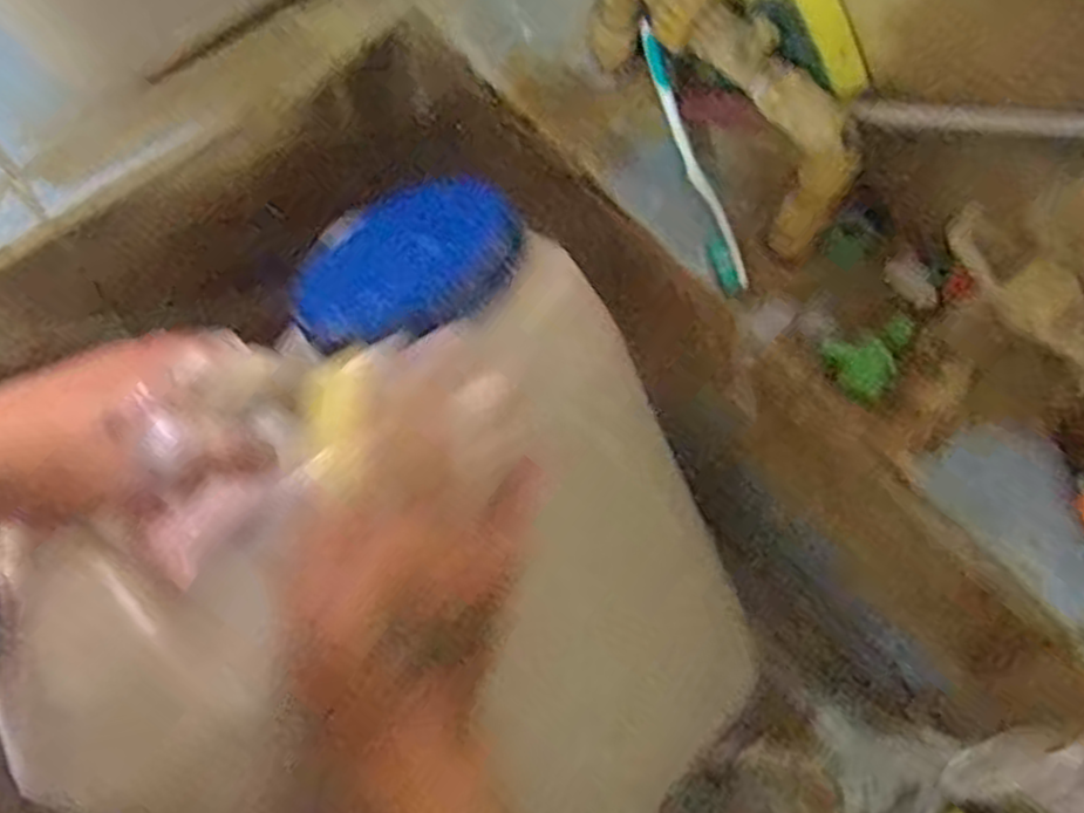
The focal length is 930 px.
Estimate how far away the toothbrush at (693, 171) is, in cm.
57.5
